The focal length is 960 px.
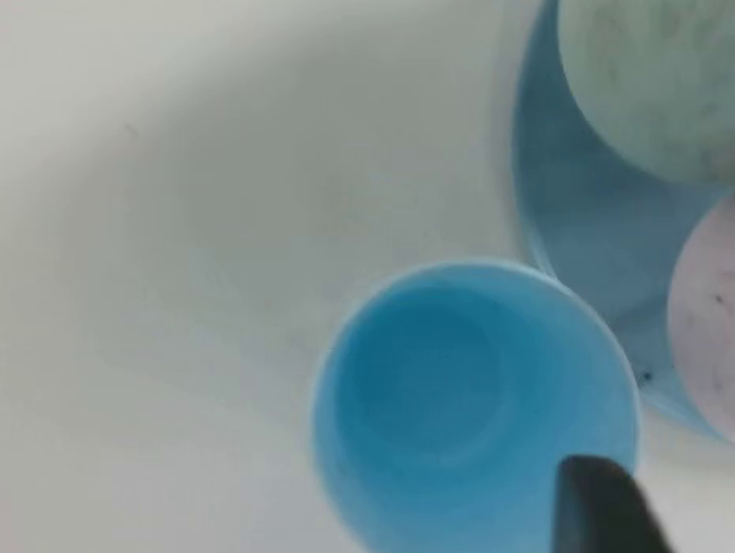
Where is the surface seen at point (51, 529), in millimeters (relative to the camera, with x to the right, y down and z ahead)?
(-104, 83, 312)

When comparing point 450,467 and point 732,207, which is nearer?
point 732,207

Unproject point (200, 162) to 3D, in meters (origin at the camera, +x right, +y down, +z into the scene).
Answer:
(-0.055, -0.037, 0.314)

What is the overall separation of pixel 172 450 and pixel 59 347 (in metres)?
0.050

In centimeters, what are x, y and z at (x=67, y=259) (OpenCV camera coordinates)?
(-9.8, -0.5, 31.2)

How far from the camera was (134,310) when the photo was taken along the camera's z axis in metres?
0.313

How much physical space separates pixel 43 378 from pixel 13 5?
122mm

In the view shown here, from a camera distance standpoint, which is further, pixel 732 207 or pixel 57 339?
pixel 57 339

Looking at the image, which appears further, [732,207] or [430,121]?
[430,121]

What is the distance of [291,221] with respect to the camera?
0.316 m

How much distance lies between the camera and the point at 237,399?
315mm

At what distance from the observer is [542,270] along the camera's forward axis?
30.8 centimetres

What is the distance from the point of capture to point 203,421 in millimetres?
315

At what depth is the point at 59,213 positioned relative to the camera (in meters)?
0.311

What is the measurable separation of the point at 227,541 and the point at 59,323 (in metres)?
0.091

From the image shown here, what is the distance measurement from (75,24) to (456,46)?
12.4 cm

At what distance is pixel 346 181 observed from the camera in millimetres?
316

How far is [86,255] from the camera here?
12.28 inches

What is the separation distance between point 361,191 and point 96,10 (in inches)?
4.10

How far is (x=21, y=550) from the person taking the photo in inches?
12.27
